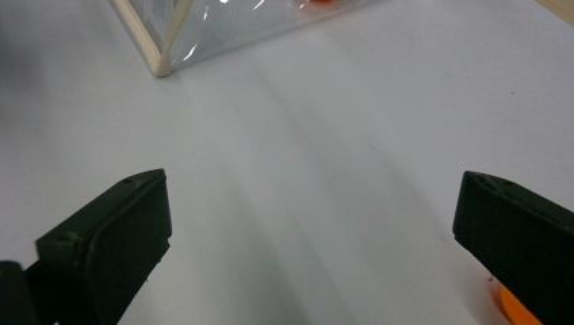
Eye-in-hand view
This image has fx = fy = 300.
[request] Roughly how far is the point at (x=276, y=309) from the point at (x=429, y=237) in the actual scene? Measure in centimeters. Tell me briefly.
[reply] The distance from the point at (x=276, y=309) to the point at (x=429, y=237) is 9.2 cm.
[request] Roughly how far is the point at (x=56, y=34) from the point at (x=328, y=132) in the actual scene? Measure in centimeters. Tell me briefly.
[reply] The distance from the point at (x=56, y=34) to the point at (x=328, y=132) is 21.6 cm.
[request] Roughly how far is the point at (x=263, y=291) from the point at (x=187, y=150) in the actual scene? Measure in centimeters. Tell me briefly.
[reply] The distance from the point at (x=263, y=291) to the point at (x=187, y=150) is 9.3 cm.
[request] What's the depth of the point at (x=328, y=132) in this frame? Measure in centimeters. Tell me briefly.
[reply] The range from the camera to the point at (x=328, y=132) is 19.3 cm.
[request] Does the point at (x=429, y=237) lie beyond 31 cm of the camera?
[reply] Nope
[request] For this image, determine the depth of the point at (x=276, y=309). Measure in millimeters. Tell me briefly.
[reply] Looking through the camera, the point at (x=276, y=309) is about 143 mm away.
